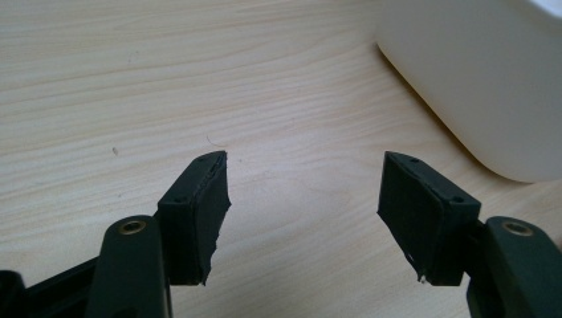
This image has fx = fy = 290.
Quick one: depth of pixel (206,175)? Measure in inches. 3.1
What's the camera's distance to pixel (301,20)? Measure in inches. 10.0
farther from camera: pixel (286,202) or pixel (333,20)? pixel (333,20)
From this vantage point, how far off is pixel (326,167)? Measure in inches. 6.7
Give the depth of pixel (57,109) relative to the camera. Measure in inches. 6.7
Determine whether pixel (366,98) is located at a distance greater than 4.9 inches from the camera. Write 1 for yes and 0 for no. 1
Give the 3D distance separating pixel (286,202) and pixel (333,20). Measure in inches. 7.4
